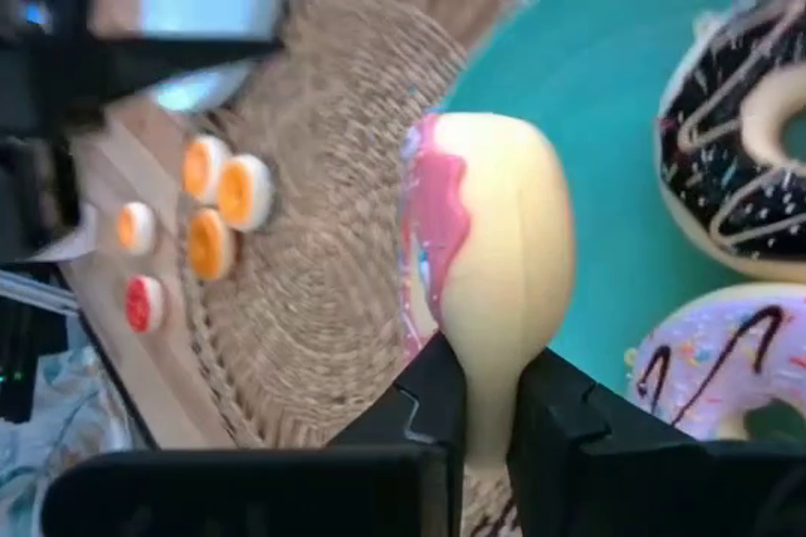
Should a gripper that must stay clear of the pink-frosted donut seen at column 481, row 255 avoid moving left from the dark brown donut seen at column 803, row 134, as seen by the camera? Yes
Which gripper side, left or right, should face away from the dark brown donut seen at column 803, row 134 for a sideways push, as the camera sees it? Left
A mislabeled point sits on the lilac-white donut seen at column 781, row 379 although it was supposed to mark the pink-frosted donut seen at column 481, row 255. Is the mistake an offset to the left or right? Right
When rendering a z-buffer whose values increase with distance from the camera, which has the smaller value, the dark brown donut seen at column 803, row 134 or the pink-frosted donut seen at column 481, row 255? The pink-frosted donut
